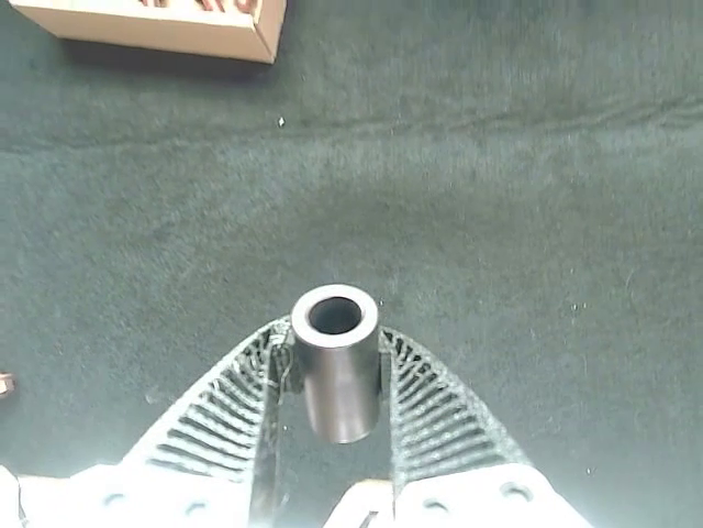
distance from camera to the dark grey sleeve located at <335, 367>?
It's roughly 115 mm from the lens.

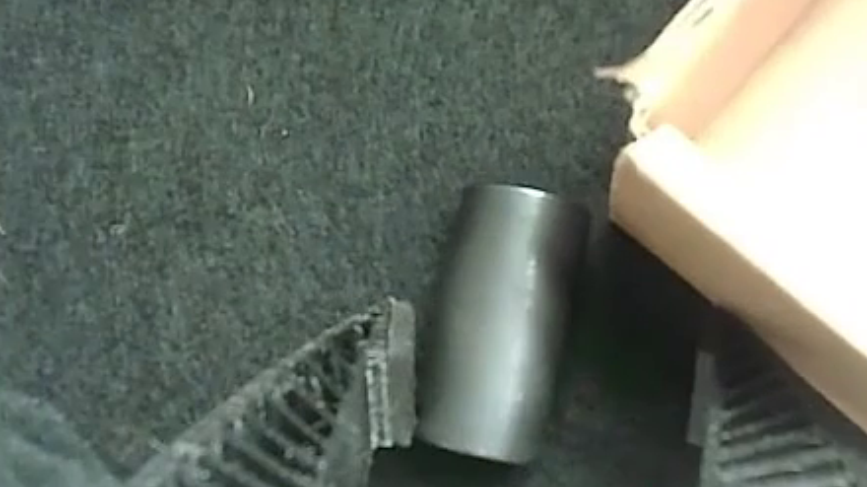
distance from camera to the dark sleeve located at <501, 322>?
It's roughly 122 mm from the lens.

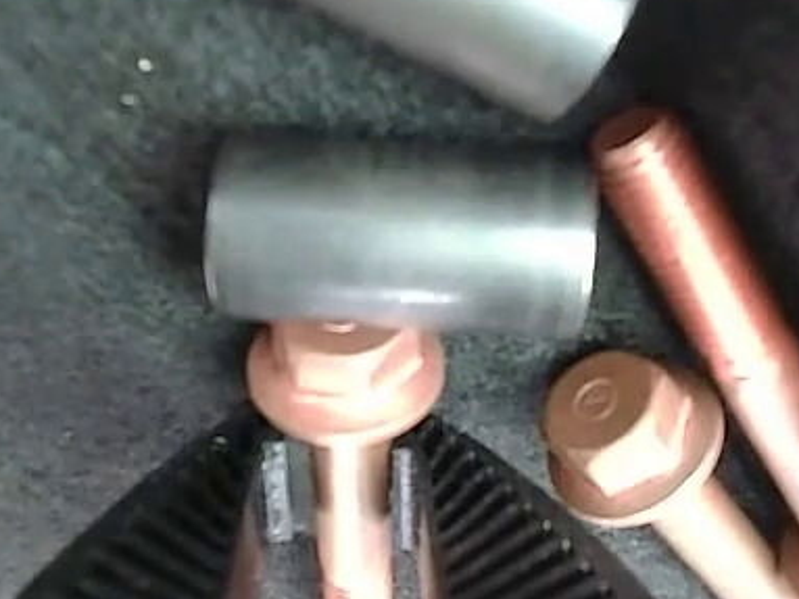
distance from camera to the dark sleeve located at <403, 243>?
It's roughly 94 mm from the lens.

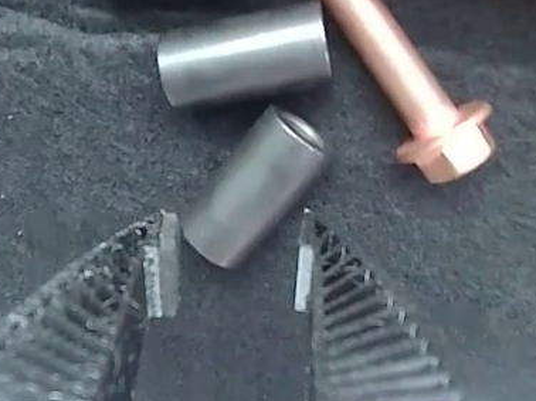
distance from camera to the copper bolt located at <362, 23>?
It's roughly 136 mm from the lens.

